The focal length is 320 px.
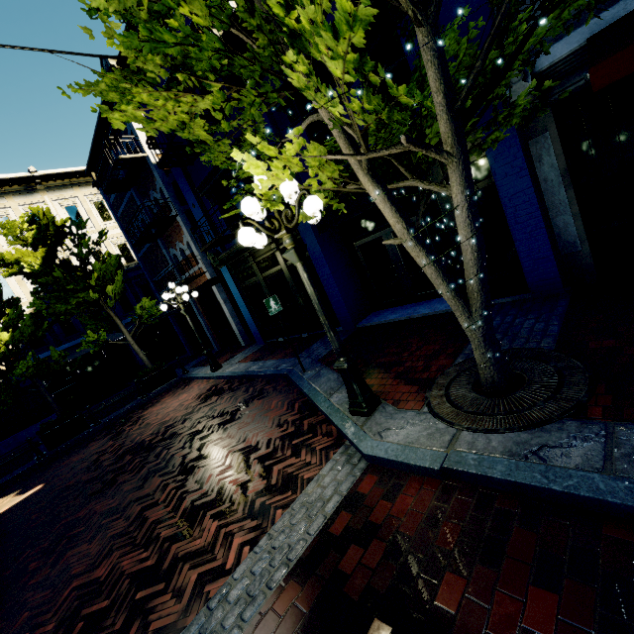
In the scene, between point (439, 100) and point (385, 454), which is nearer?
point (439, 100)

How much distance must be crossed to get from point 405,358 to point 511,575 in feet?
12.9

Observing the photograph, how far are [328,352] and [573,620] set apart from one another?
6.69m

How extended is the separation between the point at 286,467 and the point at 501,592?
9.73ft

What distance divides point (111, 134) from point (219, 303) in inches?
355

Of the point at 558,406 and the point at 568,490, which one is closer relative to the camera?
the point at 568,490

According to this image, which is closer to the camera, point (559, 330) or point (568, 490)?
point (568, 490)

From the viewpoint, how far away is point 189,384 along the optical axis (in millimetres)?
12570

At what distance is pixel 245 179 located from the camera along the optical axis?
10297 mm

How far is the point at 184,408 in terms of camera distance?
968 centimetres

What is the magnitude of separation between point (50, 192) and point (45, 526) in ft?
68.1

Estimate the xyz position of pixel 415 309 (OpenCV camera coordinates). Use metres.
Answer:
(2.58, -0.19, 8.31)

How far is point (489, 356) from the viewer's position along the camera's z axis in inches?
150

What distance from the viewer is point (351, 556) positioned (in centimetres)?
284

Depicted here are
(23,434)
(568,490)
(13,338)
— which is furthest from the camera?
(23,434)

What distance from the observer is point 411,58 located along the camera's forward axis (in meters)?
5.89

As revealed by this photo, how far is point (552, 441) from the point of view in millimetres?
2906

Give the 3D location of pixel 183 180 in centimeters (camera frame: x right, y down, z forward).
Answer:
(-501, -513, 1193)

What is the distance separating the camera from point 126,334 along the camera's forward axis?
13.6 meters

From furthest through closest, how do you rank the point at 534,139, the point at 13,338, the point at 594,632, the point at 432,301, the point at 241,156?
the point at 13,338, the point at 432,301, the point at 534,139, the point at 241,156, the point at 594,632

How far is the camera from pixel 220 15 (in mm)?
2650

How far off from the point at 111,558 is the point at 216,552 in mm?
1910

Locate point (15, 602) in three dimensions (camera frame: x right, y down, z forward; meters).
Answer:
(-4.10, 3.89, 4.31)
